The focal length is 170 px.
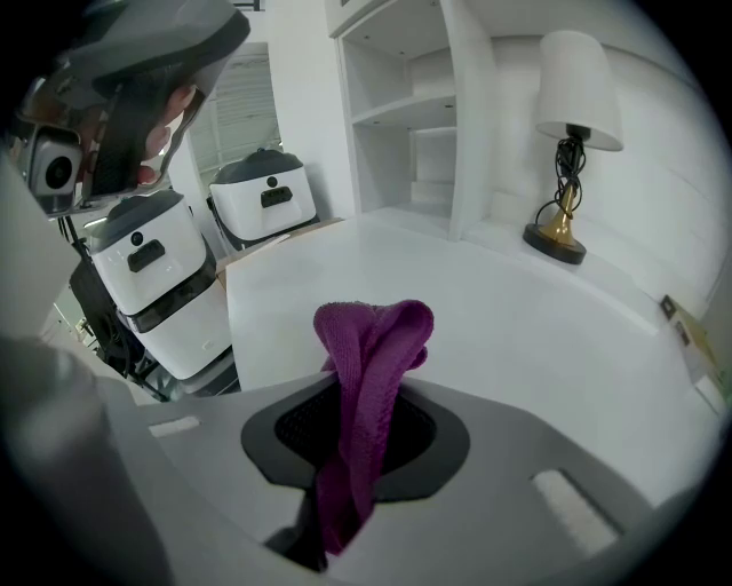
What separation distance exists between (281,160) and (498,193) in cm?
92.7

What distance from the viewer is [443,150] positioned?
40.1cm

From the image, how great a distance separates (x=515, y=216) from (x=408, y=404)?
0.50 m

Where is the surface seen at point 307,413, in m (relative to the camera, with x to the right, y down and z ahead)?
(-0.026, 0.057, 0.066)

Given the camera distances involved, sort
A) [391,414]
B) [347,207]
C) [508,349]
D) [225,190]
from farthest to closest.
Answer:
[347,207] > [225,190] > [508,349] > [391,414]

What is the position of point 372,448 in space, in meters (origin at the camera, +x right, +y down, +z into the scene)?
(0.004, 0.075, 0.064)

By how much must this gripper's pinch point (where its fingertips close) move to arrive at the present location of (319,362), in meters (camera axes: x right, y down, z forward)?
(-0.031, 0.010, 0.032)

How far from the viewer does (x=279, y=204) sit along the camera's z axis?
0.79 metres

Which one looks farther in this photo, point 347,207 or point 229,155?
point 229,155

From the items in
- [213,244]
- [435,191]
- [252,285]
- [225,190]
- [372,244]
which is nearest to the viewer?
[252,285]

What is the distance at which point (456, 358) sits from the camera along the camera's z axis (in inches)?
5.01

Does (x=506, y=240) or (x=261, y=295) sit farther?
(x=506, y=240)

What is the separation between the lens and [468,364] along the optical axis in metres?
0.12

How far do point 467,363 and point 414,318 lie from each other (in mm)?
75

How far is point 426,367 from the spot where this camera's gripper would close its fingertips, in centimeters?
6.0

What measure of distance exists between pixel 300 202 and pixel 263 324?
884 mm

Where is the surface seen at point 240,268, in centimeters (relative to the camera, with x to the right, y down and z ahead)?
(-24.3, -3.8, 29.9)

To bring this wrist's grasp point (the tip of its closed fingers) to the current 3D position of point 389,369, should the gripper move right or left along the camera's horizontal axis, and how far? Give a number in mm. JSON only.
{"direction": "right", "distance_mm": 20}

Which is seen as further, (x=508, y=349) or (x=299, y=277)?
(x=299, y=277)

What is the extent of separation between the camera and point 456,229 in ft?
0.91

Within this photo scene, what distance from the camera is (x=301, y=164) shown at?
0.81m

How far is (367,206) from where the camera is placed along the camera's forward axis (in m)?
0.46

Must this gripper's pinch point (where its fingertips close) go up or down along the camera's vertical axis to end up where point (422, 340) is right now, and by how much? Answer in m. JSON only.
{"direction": "up", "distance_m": 0.023}

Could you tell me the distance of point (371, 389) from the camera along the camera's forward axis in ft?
0.25

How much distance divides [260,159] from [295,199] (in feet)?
0.89

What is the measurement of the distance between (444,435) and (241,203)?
0.97m

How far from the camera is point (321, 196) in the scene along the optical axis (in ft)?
3.48
